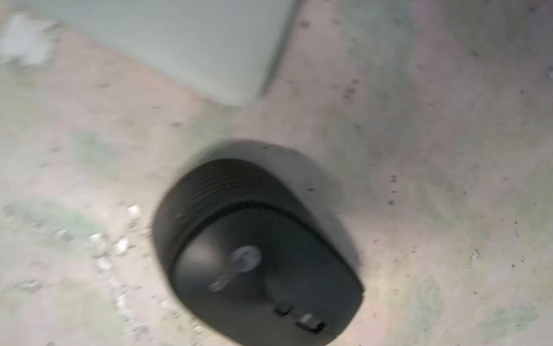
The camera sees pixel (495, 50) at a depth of 0.128 m.
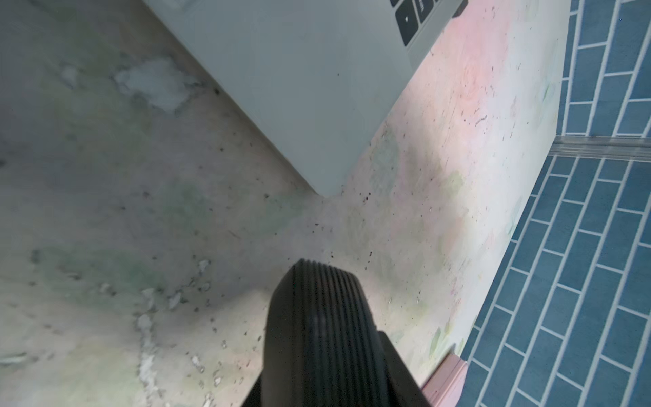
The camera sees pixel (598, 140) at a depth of 0.489 m.
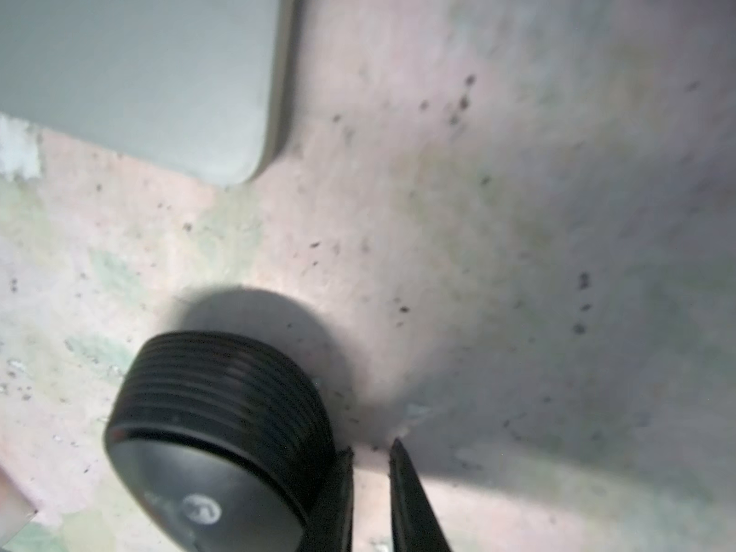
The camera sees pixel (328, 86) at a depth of 0.066 m.
